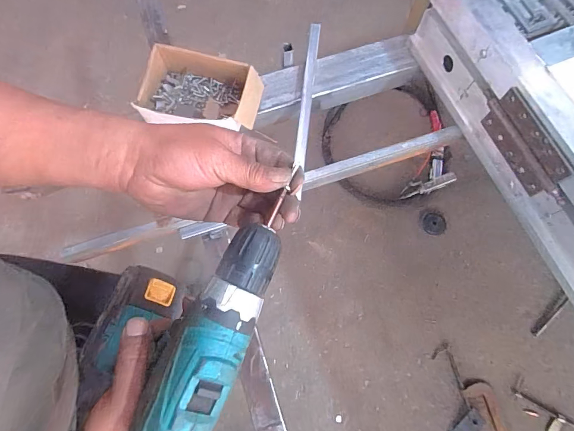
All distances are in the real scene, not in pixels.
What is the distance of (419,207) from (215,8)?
149.2 cm

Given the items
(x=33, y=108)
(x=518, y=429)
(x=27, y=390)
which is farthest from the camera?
(x=518, y=429)

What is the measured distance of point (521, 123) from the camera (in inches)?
21.24

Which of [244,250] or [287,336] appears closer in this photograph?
[244,250]

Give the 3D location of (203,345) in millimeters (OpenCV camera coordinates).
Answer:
(-54, 84, 231)

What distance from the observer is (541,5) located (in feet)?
1.990

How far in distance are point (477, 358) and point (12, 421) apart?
1428mm

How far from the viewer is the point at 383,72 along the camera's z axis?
2.294 feet

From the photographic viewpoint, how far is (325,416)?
1.282 m

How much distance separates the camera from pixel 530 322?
1.362 metres

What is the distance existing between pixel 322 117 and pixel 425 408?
1.207m

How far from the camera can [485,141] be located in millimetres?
623

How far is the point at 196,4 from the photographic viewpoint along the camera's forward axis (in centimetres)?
192.2

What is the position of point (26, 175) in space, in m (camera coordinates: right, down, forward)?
(-0.214, -0.033, 0.293)

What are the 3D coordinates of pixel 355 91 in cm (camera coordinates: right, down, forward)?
(13.7, -24.6, 71.1)

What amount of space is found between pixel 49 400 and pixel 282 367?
41.93 inches

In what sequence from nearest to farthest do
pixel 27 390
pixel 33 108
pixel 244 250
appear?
pixel 244 250 → pixel 33 108 → pixel 27 390

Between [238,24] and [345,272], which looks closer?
[345,272]

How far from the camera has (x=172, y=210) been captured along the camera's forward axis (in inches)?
11.67

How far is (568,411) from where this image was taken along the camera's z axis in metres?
1.265

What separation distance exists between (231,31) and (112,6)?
30.80 inches

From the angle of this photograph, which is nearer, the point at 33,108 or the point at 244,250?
the point at 244,250

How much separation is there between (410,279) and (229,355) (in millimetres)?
1287
